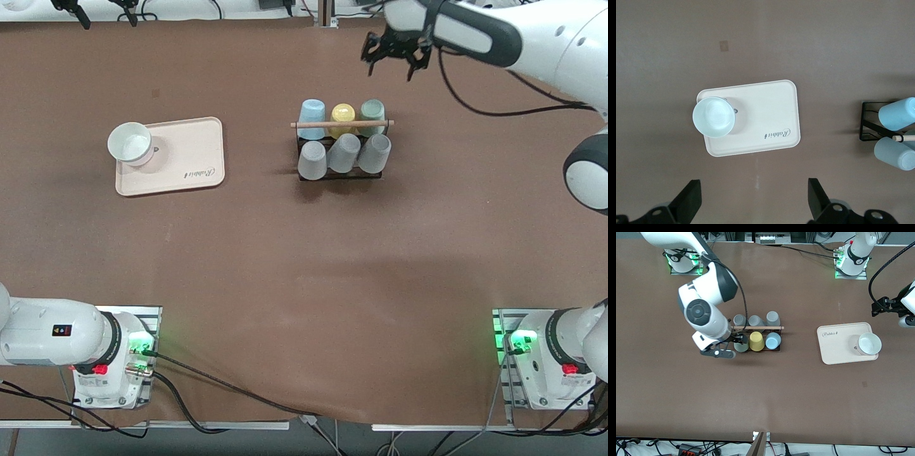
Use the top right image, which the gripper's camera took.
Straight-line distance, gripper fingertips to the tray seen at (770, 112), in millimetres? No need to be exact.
~416 mm
